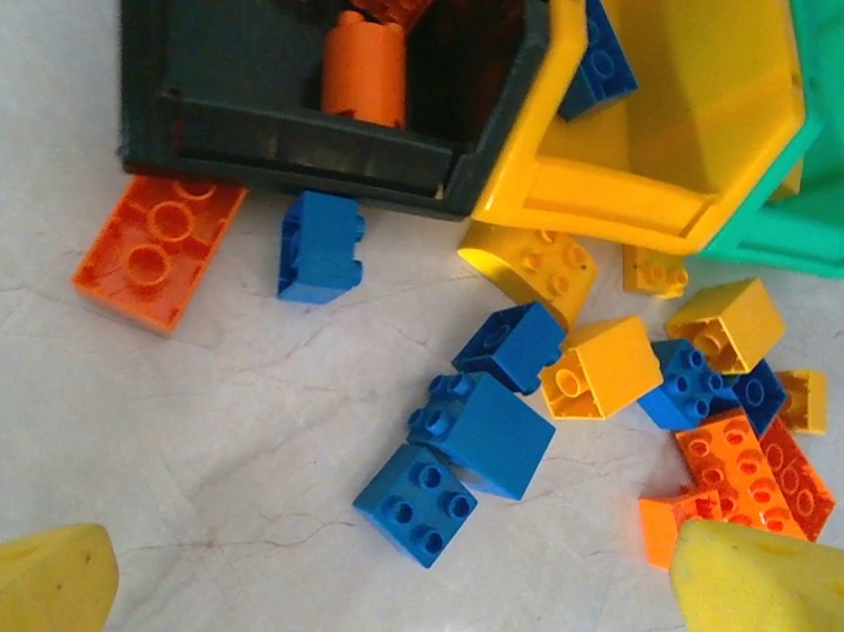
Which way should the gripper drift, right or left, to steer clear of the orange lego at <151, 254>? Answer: right
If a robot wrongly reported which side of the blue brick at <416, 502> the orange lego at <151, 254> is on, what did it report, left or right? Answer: right
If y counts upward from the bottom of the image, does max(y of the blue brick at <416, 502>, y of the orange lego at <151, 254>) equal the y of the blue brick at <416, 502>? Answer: no
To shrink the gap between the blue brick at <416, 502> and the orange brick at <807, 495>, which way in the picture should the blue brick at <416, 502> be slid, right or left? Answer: right
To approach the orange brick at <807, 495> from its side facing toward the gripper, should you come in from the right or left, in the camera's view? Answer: left
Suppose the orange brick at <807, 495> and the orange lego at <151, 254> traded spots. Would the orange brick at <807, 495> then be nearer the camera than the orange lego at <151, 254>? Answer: yes
